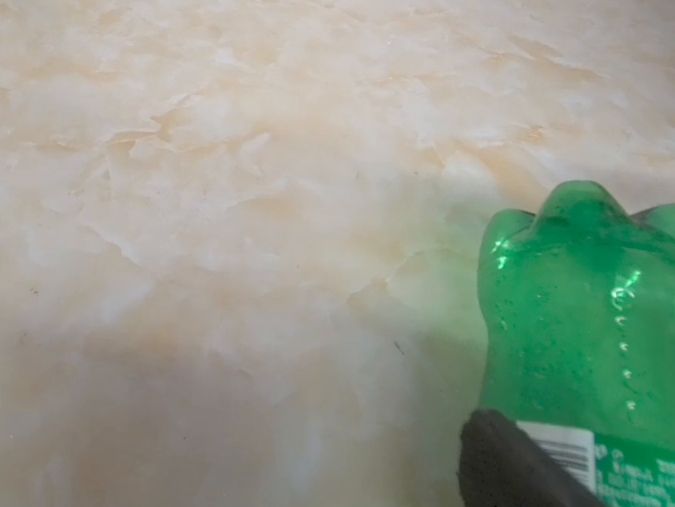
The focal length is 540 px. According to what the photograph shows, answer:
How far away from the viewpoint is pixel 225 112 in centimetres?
26.5

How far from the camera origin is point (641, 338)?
163 mm

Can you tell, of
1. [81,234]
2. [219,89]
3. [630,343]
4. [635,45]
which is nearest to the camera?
[630,343]

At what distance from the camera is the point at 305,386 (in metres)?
0.203

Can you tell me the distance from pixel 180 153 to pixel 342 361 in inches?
4.48

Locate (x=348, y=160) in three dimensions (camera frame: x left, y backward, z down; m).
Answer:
(-0.004, -0.261, -0.042)

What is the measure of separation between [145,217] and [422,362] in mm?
120

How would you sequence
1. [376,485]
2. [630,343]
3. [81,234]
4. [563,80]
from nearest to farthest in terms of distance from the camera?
[630,343], [376,485], [81,234], [563,80]

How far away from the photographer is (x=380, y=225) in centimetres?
24.5

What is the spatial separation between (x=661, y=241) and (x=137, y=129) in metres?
0.204

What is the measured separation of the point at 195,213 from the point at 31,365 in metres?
0.086

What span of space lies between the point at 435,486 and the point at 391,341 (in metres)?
0.044

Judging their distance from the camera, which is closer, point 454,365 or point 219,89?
point 454,365

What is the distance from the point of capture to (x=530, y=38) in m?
0.336

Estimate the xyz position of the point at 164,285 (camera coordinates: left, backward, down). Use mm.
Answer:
(69, -210, 12)

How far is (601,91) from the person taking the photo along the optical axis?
31.7 cm

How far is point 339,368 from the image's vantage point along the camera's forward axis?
0.208 metres

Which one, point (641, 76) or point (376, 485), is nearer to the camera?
point (376, 485)

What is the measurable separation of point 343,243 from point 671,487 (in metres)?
0.122

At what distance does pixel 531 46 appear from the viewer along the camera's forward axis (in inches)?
13.09

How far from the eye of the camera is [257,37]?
301 mm

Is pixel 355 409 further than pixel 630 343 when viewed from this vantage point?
Yes

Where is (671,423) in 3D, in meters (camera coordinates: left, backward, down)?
(-0.071, -0.152, 0.033)
